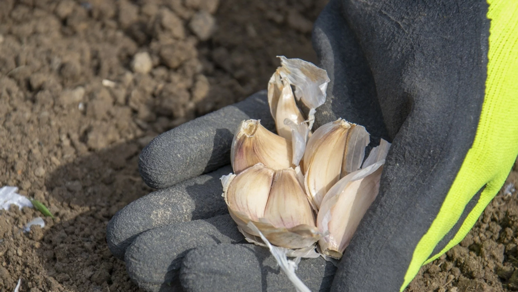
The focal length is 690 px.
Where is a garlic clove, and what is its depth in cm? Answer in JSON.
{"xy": [349, 203], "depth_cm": 27.2}
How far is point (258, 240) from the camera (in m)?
0.270
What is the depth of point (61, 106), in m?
0.370
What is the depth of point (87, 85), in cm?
38.1
